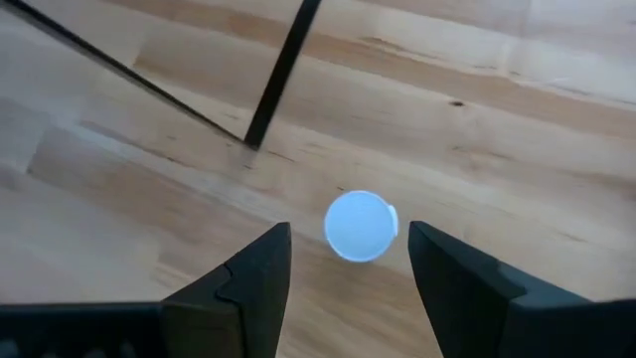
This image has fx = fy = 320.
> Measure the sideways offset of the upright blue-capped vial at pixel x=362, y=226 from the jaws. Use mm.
Right 3 millimeters.
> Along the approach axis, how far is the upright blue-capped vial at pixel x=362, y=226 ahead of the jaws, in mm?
9 millimeters.
